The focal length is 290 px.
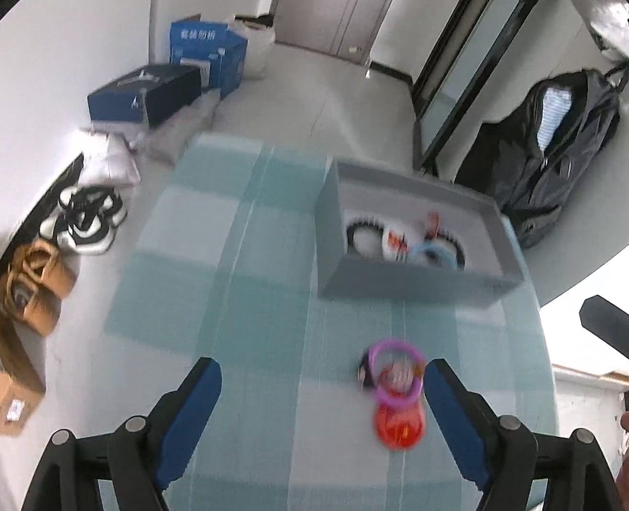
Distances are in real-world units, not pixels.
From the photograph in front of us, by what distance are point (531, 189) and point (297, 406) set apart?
0.53m

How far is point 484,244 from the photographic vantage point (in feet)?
0.91

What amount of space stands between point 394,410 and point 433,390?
11.1 cm

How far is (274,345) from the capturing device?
198 millimetres

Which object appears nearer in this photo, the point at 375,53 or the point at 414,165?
the point at 414,165

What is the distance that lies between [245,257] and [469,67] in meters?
1.22

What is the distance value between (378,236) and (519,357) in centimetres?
20.2

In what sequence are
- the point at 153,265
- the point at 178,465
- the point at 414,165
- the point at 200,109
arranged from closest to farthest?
1. the point at 178,465
2. the point at 153,265
3. the point at 200,109
4. the point at 414,165

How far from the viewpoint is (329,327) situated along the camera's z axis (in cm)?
21.6

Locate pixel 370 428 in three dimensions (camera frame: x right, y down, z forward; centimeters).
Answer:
(3.9, 12.1, 17.9)

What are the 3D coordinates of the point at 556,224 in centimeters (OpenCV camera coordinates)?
(48.0, -7.9, 44.1)

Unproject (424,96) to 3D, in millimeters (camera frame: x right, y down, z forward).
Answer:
(712, -1076, 1659)

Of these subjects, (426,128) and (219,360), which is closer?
(219,360)

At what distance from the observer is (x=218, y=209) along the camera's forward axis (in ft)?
0.82

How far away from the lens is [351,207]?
27.8cm

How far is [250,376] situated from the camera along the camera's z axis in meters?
0.18

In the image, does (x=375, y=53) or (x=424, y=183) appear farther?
(x=375, y=53)

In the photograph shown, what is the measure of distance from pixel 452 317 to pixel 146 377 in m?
0.26

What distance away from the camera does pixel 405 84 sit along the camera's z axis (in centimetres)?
199.2

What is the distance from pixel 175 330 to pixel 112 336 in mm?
49

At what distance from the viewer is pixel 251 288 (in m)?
0.22

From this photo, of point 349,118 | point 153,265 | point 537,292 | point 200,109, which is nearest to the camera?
point 153,265

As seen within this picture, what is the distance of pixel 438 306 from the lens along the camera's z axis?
0.25 meters
